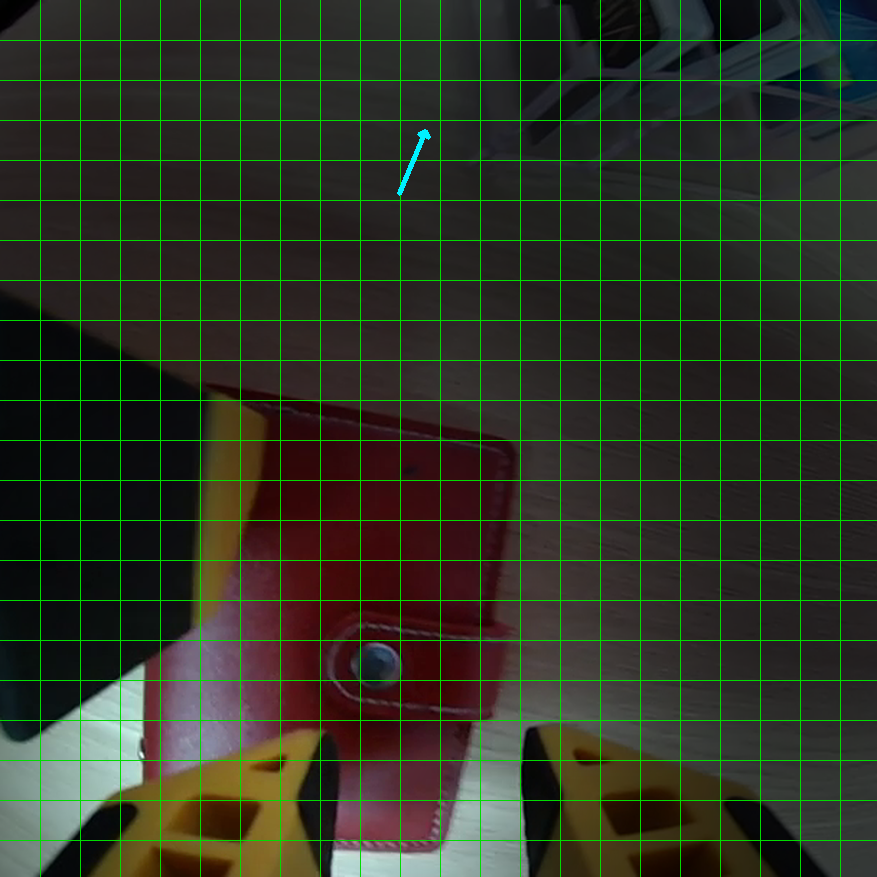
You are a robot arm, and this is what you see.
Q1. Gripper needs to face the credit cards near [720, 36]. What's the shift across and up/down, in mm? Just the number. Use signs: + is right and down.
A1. (68, -125)

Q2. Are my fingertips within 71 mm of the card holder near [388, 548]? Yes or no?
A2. yes

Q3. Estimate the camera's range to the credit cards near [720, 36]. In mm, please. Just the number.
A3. 102

